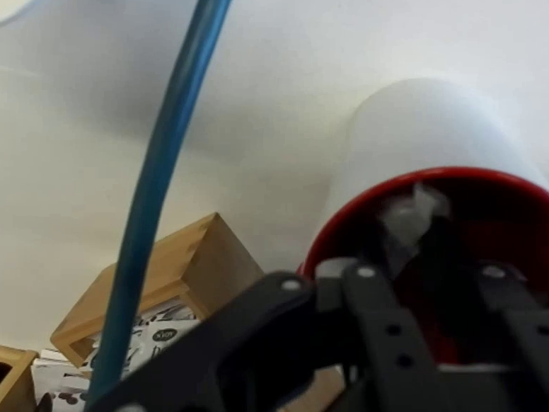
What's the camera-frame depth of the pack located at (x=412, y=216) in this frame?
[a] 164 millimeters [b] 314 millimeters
a
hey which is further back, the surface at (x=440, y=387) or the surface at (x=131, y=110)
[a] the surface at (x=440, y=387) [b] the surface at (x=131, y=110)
b
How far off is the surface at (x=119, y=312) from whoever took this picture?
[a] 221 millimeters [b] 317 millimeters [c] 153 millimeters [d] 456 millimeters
c
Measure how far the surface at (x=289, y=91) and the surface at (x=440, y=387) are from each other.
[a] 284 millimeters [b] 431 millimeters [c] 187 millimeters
c
